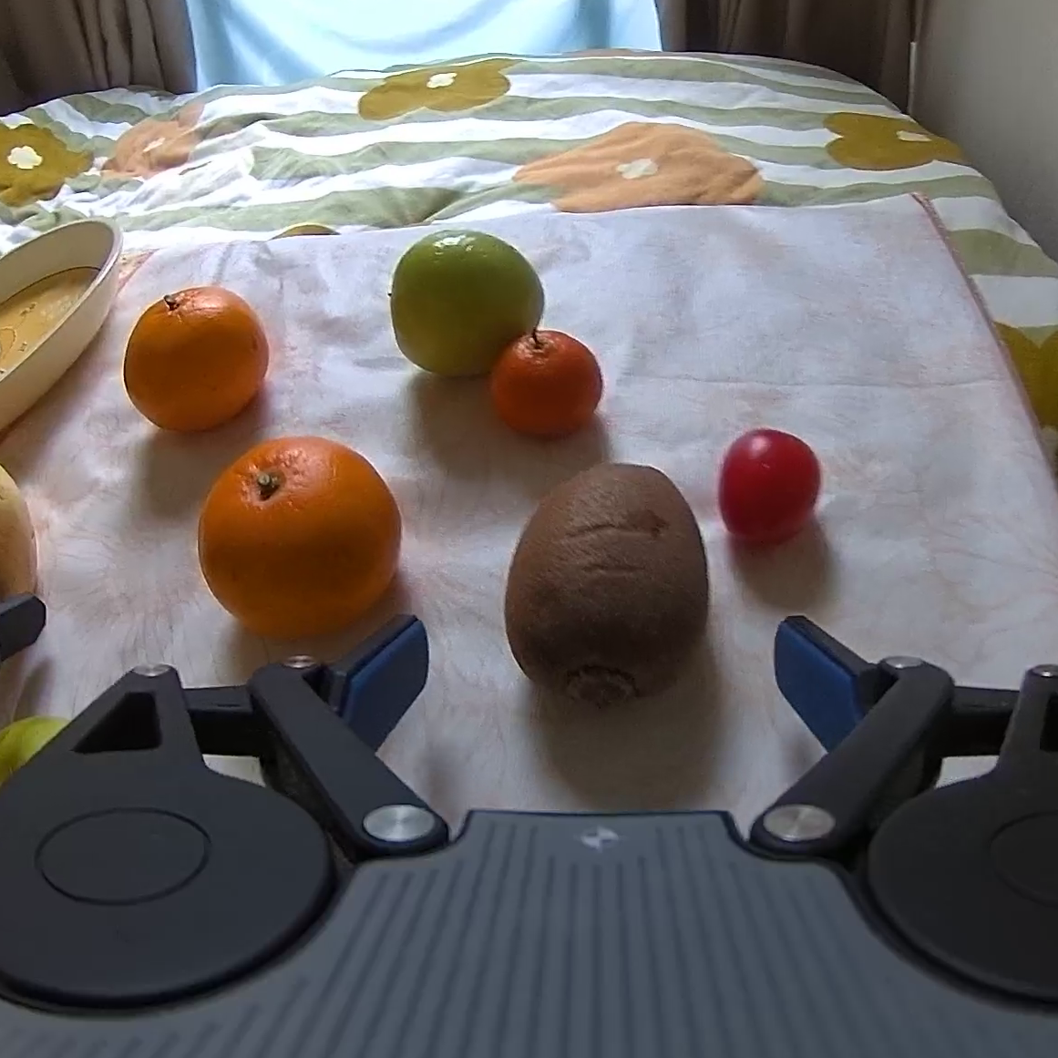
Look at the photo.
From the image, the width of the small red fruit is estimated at 0.03 m.
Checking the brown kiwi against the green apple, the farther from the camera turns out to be the green apple.
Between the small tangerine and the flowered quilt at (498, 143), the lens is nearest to the small tangerine.
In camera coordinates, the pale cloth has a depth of 0.26 m.
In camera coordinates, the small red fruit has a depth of 0.18 m.
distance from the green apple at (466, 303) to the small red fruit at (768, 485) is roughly 0.11 m
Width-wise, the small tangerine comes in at 0.04 m.
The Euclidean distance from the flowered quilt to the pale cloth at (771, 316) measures 0.70 m.
